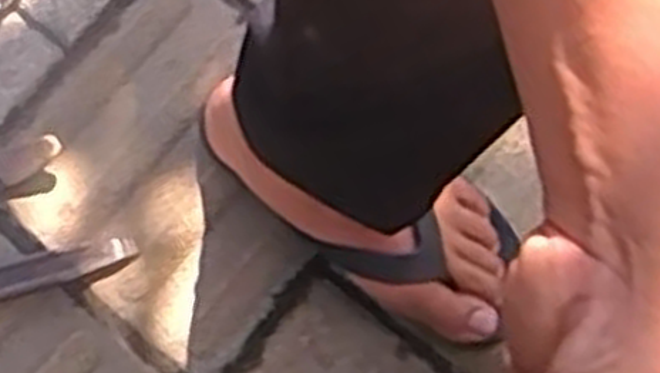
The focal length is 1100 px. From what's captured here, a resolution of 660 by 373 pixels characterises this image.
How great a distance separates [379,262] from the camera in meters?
0.758

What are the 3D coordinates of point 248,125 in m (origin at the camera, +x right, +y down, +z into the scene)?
(-0.053, -0.039, 0.710)

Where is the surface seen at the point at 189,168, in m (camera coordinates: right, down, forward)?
(-0.104, -0.013, 0.812)

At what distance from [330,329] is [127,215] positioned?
16.8 centimetres

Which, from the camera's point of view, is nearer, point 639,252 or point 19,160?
point 639,252

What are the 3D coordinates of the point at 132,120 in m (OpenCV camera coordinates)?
(-0.148, -0.050, 0.819)

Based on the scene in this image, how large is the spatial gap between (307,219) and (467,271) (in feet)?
0.378

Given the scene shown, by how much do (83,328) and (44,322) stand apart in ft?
0.091

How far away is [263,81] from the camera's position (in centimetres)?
64.8

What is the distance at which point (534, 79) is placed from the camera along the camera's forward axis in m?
0.317

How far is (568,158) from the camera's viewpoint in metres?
0.312

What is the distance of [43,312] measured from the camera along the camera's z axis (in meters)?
0.778

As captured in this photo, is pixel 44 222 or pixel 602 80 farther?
pixel 44 222

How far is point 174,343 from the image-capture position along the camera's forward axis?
77.6 cm

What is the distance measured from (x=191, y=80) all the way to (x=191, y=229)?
11.6 cm

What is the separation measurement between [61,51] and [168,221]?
0.159 meters

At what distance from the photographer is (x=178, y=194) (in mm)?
807

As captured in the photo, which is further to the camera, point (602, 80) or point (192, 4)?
point (192, 4)

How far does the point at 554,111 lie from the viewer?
31.4 centimetres

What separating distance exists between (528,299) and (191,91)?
540mm

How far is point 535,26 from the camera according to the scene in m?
0.309
